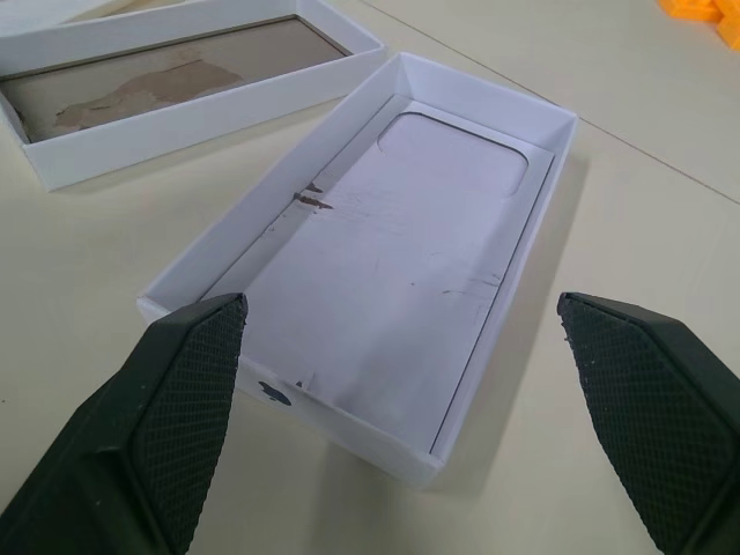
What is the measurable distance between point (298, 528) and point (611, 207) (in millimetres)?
180

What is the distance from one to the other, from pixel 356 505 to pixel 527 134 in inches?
7.18

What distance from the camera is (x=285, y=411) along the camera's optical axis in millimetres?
127

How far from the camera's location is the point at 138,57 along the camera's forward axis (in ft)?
0.81

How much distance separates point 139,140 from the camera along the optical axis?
7.30 inches

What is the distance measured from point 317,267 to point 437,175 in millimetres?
75

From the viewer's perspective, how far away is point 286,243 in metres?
0.17

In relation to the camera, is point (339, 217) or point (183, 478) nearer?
point (183, 478)

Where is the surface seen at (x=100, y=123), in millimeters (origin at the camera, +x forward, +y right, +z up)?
(206, -120, 70)

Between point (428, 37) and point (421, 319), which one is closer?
point (421, 319)

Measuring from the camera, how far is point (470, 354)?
14.9 cm

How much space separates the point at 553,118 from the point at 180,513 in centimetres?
21.1

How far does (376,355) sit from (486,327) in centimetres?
3.9

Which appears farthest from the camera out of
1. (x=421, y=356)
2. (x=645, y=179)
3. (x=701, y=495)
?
(x=645, y=179)

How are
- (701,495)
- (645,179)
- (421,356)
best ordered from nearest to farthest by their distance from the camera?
1. (701,495)
2. (421,356)
3. (645,179)

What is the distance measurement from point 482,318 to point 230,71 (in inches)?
7.42

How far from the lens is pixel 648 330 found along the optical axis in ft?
0.24

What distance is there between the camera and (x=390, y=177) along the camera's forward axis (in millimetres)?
201

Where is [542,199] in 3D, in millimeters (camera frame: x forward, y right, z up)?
(181, 71, 31)

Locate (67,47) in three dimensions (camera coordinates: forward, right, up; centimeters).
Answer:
(22.8, -15.0, 11.6)

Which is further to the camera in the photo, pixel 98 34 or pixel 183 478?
pixel 98 34

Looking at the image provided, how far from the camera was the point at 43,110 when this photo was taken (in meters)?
0.21

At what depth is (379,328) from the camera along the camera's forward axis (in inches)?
6.02
